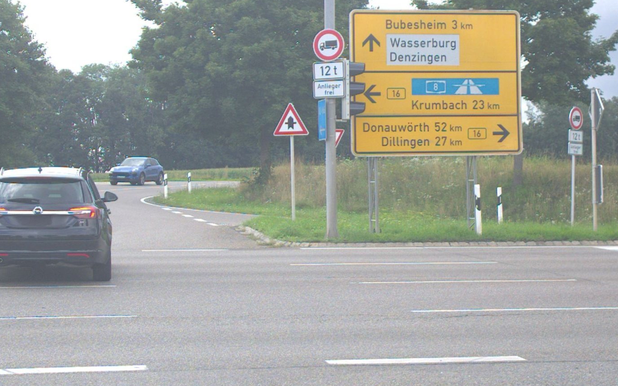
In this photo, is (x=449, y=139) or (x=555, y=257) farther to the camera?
(x=449, y=139)

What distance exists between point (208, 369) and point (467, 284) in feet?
26.4

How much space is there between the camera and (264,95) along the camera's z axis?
59.5 m

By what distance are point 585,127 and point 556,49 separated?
5.09 m

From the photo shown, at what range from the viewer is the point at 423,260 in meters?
23.3

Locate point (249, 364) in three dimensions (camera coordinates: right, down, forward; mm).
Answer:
(-461, 1331, 11963)

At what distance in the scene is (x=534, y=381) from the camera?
1120cm

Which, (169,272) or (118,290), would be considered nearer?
(118,290)

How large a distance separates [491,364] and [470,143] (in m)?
18.4

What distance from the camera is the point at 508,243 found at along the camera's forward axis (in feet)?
92.0

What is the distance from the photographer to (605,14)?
47.8 m

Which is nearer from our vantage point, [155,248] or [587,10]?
[155,248]

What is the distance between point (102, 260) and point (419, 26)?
12.7 m

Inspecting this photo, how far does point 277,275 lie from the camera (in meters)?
20.2

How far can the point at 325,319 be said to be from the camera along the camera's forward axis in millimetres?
15219

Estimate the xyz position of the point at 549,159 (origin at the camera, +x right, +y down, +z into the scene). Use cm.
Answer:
(837, -116, 5377)

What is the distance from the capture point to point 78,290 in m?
17.9

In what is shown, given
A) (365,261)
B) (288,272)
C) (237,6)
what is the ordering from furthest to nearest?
(237,6) > (365,261) > (288,272)

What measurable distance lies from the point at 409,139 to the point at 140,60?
3195cm

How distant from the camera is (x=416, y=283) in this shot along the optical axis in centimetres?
1919

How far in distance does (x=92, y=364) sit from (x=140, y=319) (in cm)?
321

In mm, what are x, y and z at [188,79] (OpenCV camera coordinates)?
(-4662, -4350, 59472)

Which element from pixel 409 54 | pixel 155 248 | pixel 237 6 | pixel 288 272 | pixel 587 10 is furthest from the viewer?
pixel 237 6
